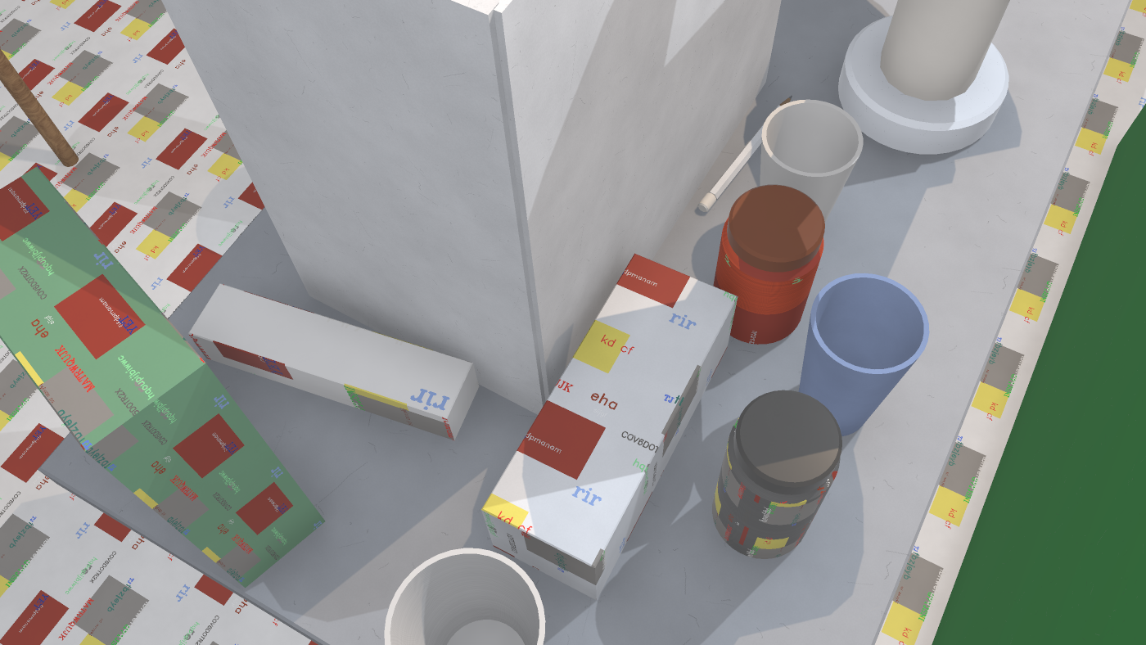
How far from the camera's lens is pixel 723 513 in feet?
1.935

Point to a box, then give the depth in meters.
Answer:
[138,388], 0.442 meters

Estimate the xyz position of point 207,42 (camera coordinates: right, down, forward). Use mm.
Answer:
(-182, -139, 495)

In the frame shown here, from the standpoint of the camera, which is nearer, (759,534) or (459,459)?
(759,534)

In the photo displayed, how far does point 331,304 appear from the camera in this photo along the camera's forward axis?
0.713m

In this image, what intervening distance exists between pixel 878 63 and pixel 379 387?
45.3 cm

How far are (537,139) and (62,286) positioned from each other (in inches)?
9.28

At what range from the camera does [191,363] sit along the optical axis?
0.447m

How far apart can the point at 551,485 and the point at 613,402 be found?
6.4cm

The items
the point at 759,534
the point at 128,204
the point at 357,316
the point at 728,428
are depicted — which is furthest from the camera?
the point at 128,204

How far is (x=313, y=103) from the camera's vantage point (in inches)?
19.17

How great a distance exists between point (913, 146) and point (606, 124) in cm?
34.2

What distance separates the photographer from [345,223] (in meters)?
0.583

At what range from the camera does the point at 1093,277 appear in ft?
4.454

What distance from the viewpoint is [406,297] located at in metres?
0.626

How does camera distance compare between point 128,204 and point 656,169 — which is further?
point 128,204

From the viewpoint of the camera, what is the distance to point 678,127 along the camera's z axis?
638 mm

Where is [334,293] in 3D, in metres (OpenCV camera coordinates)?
(-0.165, -0.020, 0.690)
